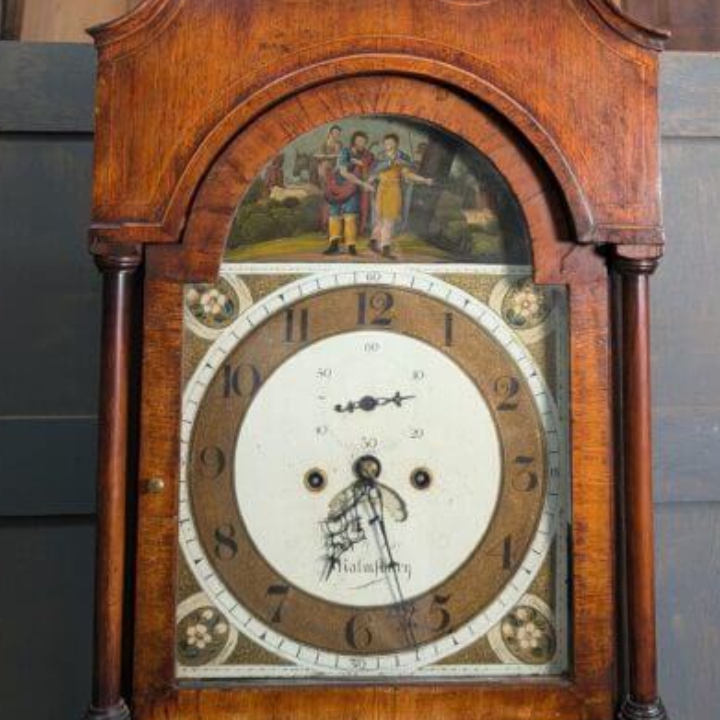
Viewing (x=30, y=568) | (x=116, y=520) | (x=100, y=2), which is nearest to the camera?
(x=116, y=520)

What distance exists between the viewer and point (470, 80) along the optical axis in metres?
0.95

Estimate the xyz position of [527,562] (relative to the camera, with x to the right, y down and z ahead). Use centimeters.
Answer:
(18, 22, 97)

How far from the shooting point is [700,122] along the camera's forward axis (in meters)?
1.50

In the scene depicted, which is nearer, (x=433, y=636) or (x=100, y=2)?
(x=433, y=636)

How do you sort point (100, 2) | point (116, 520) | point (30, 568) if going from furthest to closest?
point (100, 2), point (30, 568), point (116, 520)

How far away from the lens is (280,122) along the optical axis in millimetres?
959

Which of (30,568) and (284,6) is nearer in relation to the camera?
(284,6)

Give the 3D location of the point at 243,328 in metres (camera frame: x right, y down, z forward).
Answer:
(-0.13, -0.03, 0.97)

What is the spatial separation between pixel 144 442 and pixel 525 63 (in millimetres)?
574

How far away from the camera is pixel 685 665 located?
1.47 meters

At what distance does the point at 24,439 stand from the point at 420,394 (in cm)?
75

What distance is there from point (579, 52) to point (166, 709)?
0.82 m

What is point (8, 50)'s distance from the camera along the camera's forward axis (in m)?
1.47

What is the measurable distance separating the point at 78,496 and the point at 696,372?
1.02 m

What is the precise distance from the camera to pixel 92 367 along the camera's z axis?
1.46 metres

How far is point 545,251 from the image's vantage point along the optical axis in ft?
3.17

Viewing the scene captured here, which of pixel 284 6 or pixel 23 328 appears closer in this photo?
pixel 284 6

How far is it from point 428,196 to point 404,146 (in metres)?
0.06

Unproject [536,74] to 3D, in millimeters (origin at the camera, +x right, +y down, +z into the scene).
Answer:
(192, -310, 958)

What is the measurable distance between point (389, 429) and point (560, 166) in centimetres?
34

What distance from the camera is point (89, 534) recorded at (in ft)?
4.75

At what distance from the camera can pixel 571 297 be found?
969mm
